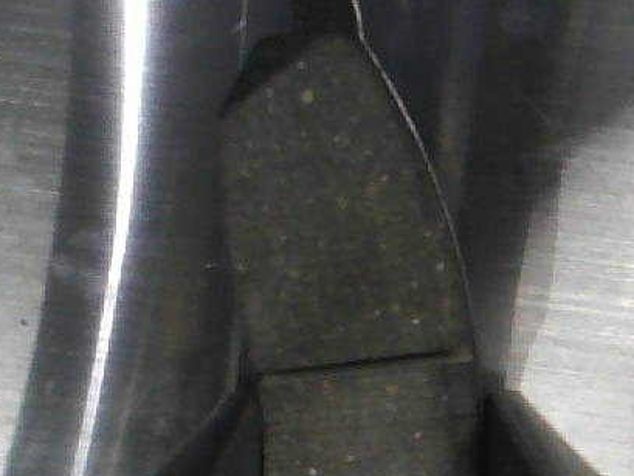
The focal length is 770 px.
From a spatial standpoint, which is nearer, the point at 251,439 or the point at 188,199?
the point at 251,439

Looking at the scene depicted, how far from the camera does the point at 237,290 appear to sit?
0.11 m

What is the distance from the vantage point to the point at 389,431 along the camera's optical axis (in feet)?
0.36

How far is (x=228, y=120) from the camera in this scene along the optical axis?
0.352ft

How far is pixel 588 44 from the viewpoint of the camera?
122 millimetres

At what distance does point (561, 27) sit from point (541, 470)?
0.232 ft

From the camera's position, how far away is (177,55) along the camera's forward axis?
126mm

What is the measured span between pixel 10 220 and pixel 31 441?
1.47 inches

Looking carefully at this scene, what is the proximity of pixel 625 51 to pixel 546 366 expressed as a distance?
0.05 meters

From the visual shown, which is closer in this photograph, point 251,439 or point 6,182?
point 251,439

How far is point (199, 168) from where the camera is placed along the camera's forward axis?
128 mm

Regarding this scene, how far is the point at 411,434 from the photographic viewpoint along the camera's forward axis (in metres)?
0.11

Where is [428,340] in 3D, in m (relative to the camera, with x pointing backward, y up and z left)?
(-0.108, -0.015, -0.016)

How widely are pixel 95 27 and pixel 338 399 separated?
7.1 cm

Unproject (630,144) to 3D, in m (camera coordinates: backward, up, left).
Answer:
(-0.123, 0.015, -0.051)

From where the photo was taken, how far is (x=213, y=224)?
0.422 ft

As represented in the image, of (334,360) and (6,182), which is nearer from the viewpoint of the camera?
(334,360)

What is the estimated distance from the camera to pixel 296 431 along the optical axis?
11.0cm

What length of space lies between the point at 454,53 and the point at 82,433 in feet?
0.29

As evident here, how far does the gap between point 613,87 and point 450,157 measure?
2.9 cm

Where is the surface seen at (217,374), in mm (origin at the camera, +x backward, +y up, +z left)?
(-130, -23, 17)
